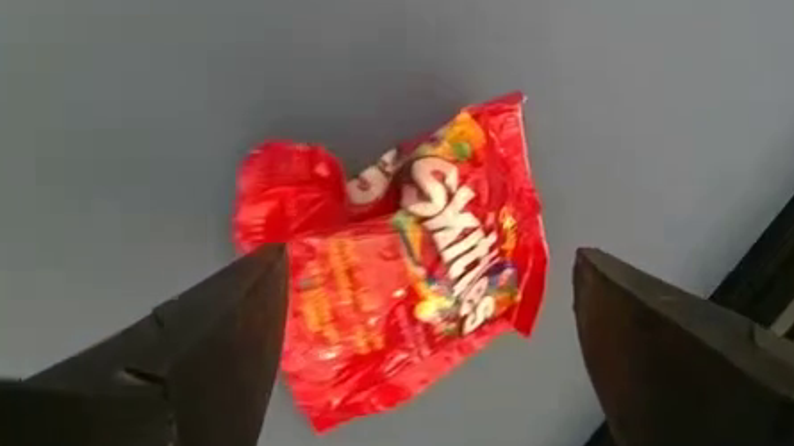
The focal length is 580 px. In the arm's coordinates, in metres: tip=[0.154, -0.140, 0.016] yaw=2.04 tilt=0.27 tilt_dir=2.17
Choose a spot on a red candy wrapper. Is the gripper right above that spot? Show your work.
Red candy wrapper: at (416, 238)
Going straight down, the gripper lands at: (422, 246)
Offset right in the image ≈ -0.001 m
Offset up in the image ≈ 0.002 m
Image right, in the arm's axes = (cos(yaw), sin(yaw)) = (cos(2.04), sin(2.04)) = (-0.452, 0.892)
Image up, in the arm's axes = (-sin(yaw), cos(yaw)) = (-0.892, -0.452)
Move = offset right × image right + offset up × image up = -0.001 × (-0.452, 0.892) + 0.002 × (-0.892, -0.452) = (-0.001, -0.002) m
Goal = tip + move = (0.154, -0.140) + (-0.001, -0.002) = (0.153, -0.142) m
Length of the move = √((-0.001)² + (-0.002)²) = 0.002 m
Lined up (within 0.02 m)? 0.002 < 0.02, so yes
